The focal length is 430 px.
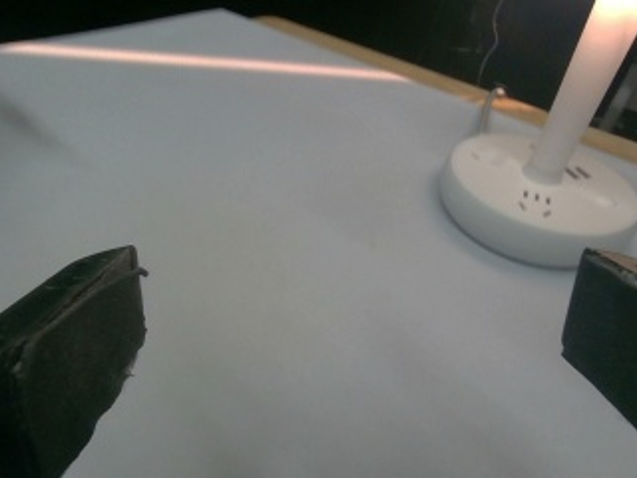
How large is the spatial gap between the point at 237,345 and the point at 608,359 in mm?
151

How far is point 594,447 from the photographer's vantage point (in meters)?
0.175

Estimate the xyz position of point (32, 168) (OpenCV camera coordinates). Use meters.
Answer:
(-0.197, -0.049, 0.291)

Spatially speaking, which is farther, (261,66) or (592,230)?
(261,66)

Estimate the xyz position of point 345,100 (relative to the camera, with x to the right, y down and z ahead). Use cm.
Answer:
(2.6, -13.3, 41.7)

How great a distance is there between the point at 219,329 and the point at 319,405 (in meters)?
0.059

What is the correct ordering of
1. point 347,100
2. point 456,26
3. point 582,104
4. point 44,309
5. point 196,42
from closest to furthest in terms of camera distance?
point 44,309 → point 582,104 → point 347,100 → point 196,42 → point 456,26

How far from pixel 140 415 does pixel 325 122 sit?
280 mm

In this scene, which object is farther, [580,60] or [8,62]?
[8,62]

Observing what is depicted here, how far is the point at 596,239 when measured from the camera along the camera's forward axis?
0.239m

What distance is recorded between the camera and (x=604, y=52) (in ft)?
0.716

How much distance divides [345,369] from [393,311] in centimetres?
4.3

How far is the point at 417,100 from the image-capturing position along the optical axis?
430 mm

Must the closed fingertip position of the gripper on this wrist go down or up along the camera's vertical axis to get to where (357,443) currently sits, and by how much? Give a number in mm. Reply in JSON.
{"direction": "down", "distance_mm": 73}

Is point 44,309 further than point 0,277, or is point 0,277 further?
point 0,277

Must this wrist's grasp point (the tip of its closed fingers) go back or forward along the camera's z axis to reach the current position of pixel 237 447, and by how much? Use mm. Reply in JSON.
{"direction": "forward", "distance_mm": 51}

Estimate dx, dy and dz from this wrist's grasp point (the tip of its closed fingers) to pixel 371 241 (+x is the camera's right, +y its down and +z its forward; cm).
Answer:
(2.5, -0.5, 14.8)

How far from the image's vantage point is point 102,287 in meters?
0.073

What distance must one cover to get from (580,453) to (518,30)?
6.044 feet

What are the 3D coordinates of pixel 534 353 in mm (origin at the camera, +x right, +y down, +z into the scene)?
(103, 55, 208)

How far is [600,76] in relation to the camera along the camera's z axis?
226 mm

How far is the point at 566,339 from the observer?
9.1 centimetres

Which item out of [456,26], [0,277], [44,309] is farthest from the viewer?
[456,26]

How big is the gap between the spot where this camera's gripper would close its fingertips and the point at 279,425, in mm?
92

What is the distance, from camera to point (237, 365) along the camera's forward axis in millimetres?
191

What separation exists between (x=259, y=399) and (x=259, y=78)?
0.352 meters

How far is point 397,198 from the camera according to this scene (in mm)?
298
